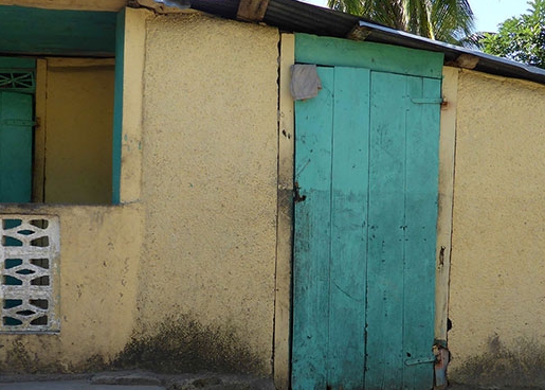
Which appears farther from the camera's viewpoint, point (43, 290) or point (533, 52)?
point (533, 52)

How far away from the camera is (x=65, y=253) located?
3.85 meters

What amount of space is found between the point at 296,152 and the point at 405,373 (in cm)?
181

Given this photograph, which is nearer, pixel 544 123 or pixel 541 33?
pixel 544 123

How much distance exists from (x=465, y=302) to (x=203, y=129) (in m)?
2.32

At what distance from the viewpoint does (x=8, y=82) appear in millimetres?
5264

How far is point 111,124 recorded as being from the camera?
5.42 m

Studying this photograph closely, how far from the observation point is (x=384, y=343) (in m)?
4.23

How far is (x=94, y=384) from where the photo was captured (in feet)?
12.3

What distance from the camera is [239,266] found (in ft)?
13.5

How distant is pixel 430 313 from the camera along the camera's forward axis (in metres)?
4.29

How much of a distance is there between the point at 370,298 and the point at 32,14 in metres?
3.15

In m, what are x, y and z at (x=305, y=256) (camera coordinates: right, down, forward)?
(0.24, 0.45, 4.18)

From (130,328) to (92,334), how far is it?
0.82 feet

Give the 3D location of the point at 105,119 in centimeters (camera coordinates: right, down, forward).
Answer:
(-154, -70, 543)

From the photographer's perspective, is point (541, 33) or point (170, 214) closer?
point (170, 214)

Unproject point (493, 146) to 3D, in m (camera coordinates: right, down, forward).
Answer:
(1.67, -0.36, 4.43)

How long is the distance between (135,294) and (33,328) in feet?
2.29

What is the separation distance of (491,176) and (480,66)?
32.5 inches

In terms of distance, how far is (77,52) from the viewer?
206 inches

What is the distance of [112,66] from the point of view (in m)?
5.40
